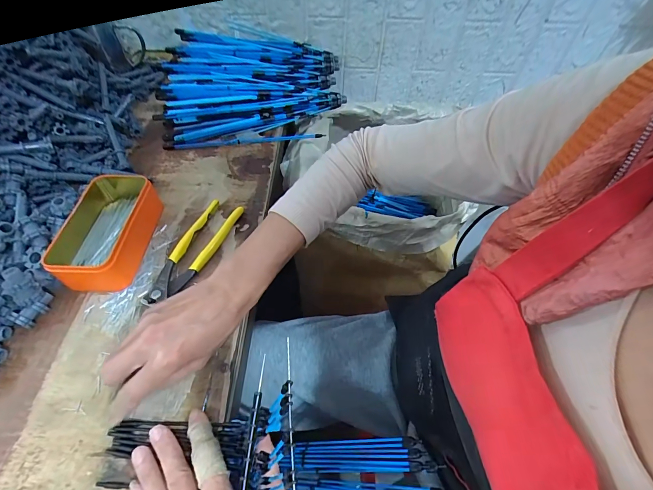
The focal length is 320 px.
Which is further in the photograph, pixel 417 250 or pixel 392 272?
pixel 392 272

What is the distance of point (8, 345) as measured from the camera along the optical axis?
32.3 centimetres

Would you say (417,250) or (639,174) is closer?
(639,174)

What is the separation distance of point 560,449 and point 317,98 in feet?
1.71

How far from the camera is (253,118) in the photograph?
0.52m

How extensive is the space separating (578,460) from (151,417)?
0.32m

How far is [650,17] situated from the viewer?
1.972 ft

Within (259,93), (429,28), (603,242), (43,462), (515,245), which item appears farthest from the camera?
(429,28)

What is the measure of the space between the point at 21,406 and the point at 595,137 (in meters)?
0.49

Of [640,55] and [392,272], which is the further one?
[392,272]

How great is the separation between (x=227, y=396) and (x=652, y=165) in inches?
13.33

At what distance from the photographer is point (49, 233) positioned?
1.178ft

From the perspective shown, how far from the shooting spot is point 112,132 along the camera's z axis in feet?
1.54

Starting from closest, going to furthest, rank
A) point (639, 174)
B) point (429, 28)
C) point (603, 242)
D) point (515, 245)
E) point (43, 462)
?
point (639, 174) → point (603, 242) → point (515, 245) → point (43, 462) → point (429, 28)

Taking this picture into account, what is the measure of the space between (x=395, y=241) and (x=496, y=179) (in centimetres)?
26.1

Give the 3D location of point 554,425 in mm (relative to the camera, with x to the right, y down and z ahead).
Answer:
(128, 101, 181)

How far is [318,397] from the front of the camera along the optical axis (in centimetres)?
39.3

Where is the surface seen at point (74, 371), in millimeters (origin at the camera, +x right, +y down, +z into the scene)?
(-242, 121, 310)

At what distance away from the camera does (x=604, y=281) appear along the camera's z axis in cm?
16.9

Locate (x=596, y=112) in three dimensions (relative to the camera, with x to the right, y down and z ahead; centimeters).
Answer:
(15.5, -7.6, 18.6)

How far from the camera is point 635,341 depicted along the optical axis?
0.17 m

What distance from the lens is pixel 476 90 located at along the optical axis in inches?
27.78

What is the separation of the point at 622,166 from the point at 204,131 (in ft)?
1.65
